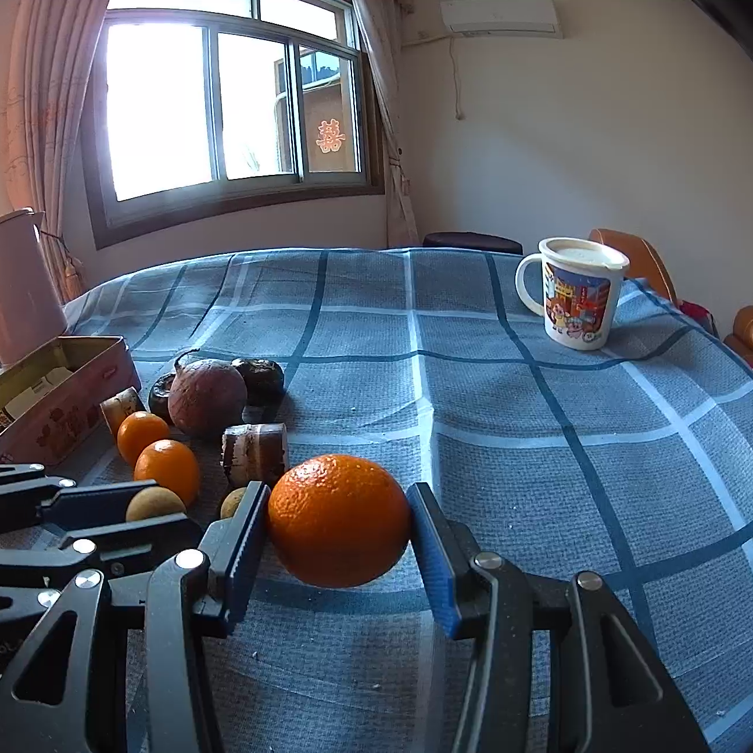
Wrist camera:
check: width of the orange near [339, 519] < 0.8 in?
No
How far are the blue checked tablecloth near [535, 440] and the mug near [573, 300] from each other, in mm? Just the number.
167
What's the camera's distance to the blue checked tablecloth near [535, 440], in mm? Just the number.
198
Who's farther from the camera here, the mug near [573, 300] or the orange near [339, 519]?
mug
